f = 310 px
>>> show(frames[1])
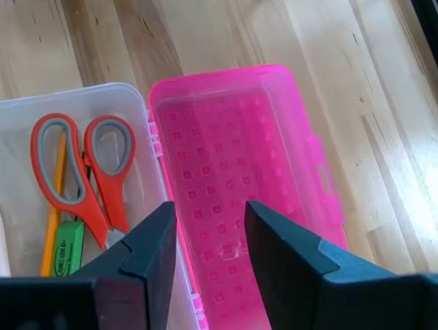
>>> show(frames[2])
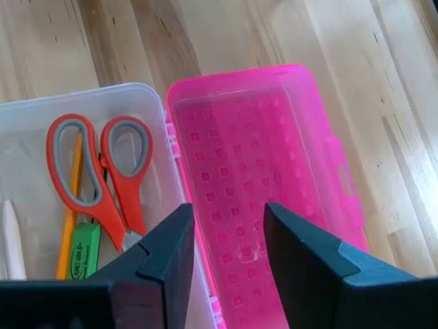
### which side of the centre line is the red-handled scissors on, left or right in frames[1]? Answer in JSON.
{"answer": "left"}

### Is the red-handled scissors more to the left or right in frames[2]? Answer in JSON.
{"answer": "left"}

